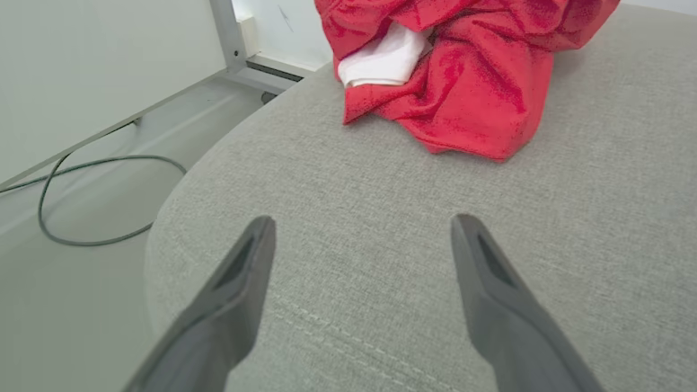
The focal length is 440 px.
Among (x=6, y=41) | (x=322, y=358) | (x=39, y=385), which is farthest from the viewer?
(x=6, y=41)

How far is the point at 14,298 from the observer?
61.7 cm

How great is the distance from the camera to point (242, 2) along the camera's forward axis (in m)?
0.996

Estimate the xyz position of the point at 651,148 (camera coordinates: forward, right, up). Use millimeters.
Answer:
(243, 174, 27)

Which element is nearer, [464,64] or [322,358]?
[322,358]

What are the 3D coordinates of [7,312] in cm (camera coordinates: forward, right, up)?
(59.7, -48.0, -16.3)

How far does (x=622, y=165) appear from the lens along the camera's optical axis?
237 mm

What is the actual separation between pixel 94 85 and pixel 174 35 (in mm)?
181

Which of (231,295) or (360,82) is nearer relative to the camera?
(231,295)

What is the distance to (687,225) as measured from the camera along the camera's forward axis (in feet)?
0.674

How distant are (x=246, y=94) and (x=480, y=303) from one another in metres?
1.065

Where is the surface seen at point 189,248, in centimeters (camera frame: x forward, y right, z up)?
(26.1, -9.5, -3.2)

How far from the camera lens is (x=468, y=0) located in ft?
0.904

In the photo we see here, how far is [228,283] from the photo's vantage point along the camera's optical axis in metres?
0.085

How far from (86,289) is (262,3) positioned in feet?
2.247

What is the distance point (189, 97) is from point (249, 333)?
0.973 metres

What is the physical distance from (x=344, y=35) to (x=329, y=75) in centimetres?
4.4

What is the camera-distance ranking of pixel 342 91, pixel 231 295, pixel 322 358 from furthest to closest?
pixel 342 91
pixel 322 358
pixel 231 295

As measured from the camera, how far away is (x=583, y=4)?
0.253 m

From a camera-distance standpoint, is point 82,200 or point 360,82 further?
point 82,200

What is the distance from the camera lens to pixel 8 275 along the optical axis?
65.6 centimetres

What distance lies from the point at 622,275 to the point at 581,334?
37 millimetres

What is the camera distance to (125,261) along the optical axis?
0.665 metres
